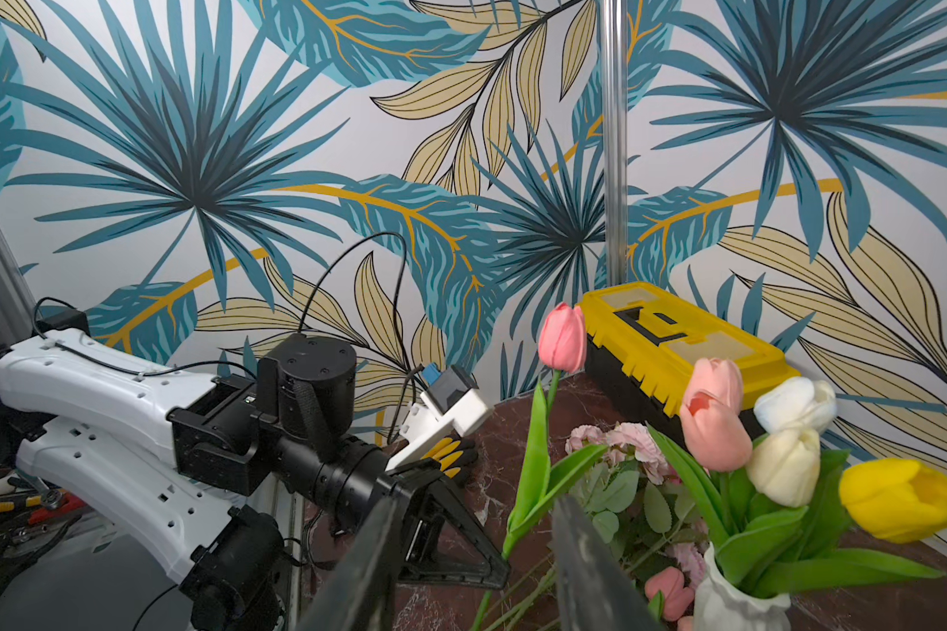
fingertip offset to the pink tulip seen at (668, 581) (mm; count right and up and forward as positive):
+202, -341, +176
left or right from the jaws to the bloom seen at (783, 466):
right
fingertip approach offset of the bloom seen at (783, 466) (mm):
91
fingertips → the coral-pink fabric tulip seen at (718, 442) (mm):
186
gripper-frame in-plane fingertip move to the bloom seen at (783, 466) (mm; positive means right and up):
+170, -87
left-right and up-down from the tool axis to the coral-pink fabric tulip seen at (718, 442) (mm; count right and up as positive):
+137, -79
